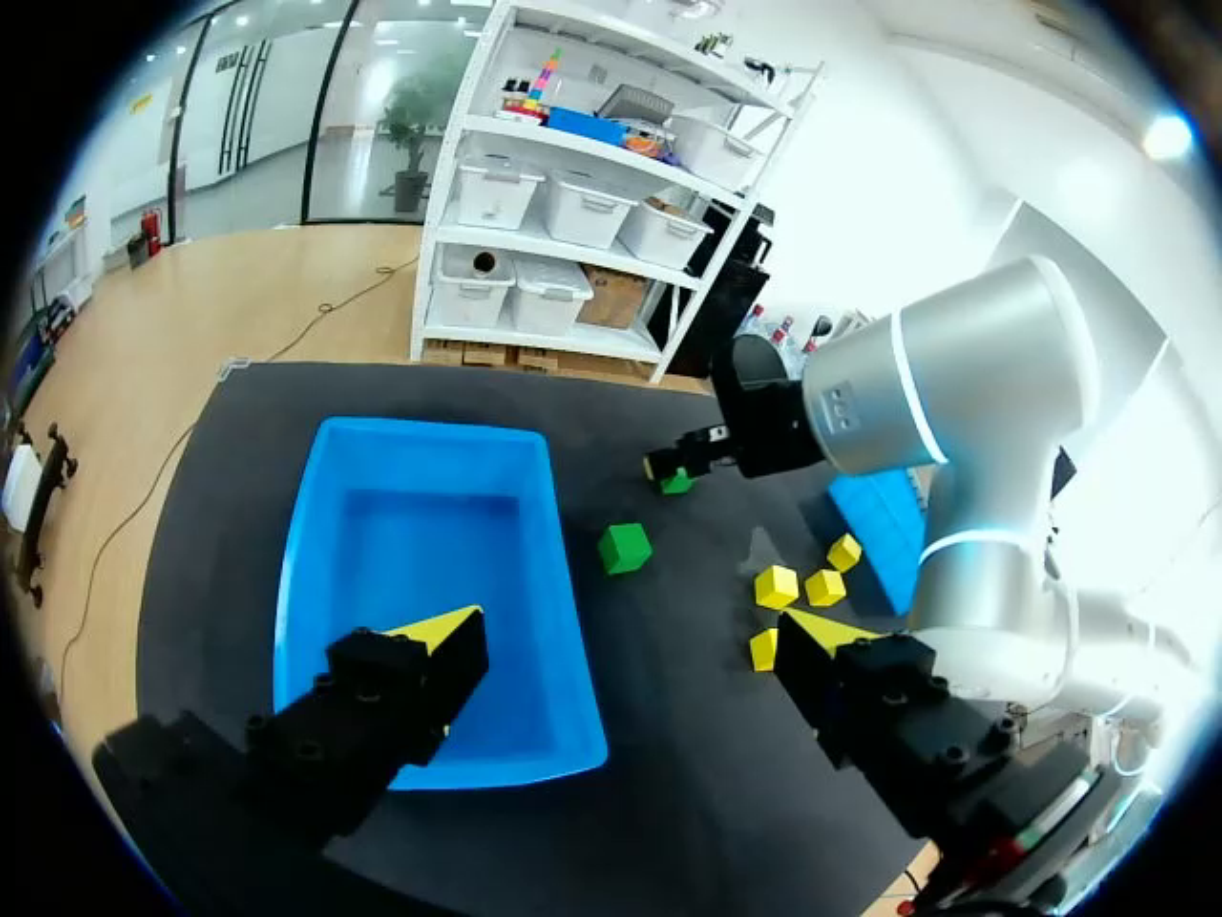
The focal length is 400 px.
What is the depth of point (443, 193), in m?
0.98
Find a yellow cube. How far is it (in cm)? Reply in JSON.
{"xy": [778, 581], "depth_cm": 34.5}
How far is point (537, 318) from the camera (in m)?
1.50
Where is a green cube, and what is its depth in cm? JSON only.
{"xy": [625, 549], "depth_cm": 31.3}
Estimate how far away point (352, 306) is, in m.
1.44
